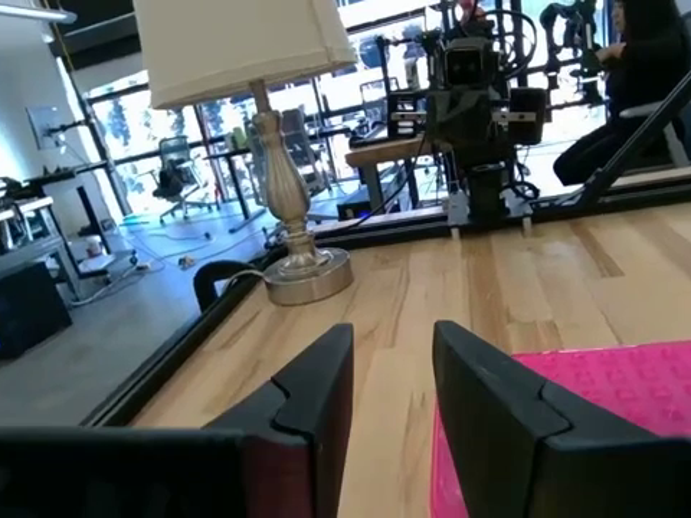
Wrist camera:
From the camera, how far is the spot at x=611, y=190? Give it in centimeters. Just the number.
68.3

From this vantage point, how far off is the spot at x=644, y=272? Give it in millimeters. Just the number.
486

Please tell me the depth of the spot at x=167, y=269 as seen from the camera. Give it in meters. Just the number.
3.810

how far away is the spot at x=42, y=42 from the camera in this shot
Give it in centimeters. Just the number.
435.4

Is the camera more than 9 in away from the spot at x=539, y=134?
Yep

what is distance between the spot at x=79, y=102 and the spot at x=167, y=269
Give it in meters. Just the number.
2.031

